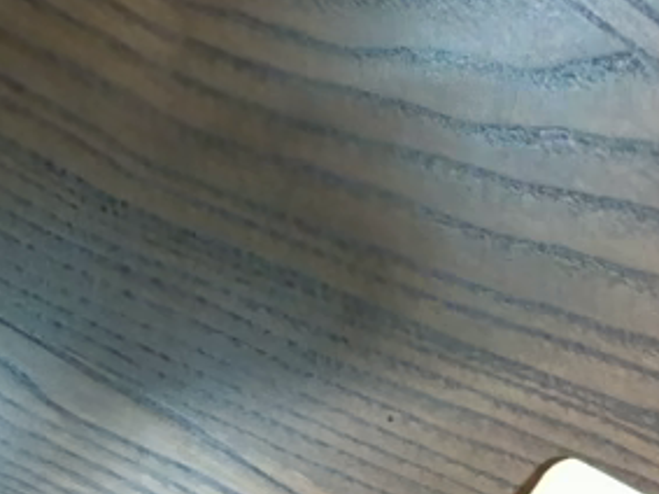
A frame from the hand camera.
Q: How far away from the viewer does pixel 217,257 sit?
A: I'd estimate 170 mm.
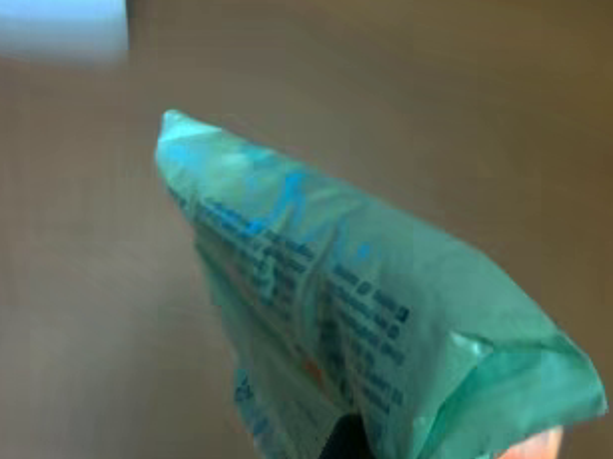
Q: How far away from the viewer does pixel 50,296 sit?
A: I'd estimate 374 mm.
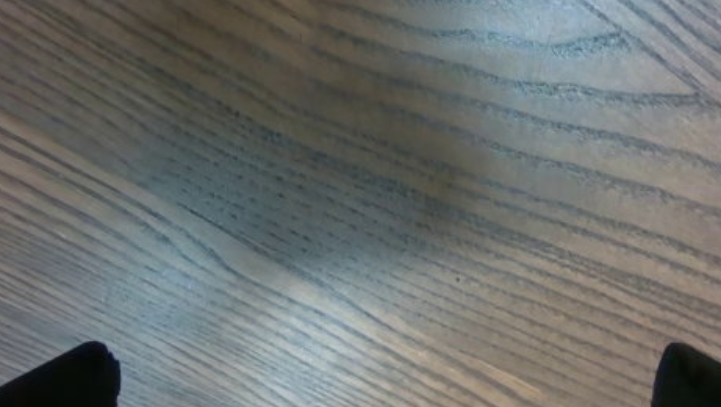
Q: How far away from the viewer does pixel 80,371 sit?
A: I'd estimate 86 mm.
